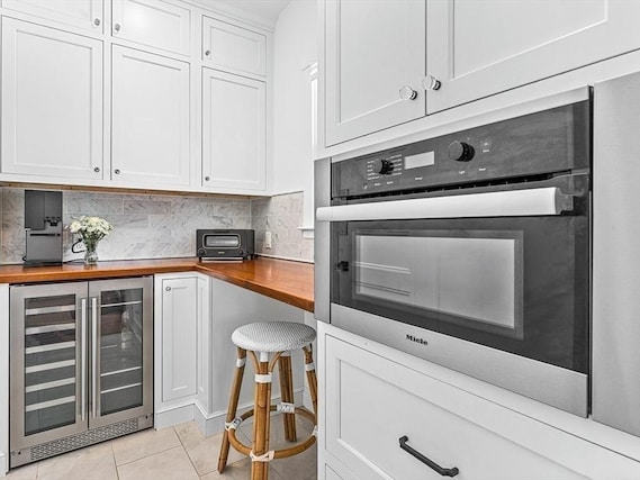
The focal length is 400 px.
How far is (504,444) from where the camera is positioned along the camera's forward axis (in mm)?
698

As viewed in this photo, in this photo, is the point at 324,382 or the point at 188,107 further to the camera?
the point at 188,107

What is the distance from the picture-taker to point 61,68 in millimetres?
2259

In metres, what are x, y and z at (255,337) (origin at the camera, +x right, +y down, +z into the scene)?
(-0.28, 0.43, 1.75)

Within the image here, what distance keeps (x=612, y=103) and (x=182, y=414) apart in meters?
2.56

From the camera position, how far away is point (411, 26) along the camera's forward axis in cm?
87

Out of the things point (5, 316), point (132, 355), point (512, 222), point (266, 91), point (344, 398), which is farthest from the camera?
point (266, 91)

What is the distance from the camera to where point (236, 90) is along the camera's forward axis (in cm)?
283

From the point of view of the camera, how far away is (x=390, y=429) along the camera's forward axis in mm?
959

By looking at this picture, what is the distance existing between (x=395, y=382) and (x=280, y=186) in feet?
6.95

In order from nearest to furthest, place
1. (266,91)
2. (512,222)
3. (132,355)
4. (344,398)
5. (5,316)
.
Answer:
(512,222) → (344,398) → (5,316) → (132,355) → (266,91)

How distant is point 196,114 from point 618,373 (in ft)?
8.77

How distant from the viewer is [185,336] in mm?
2407

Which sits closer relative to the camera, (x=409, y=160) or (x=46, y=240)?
(x=409, y=160)

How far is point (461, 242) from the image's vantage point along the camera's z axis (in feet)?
2.48

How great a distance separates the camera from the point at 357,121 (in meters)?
1.05

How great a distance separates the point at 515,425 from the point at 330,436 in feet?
2.13

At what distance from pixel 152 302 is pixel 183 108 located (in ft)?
4.12

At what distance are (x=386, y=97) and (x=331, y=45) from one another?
32 centimetres

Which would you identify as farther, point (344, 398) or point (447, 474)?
point (344, 398)

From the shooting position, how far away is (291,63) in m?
2.74

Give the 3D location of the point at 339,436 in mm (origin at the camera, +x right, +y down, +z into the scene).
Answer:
(56, 566, 1149)

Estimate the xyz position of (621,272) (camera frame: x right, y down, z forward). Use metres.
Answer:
(0.40, 0.04, 0.52)
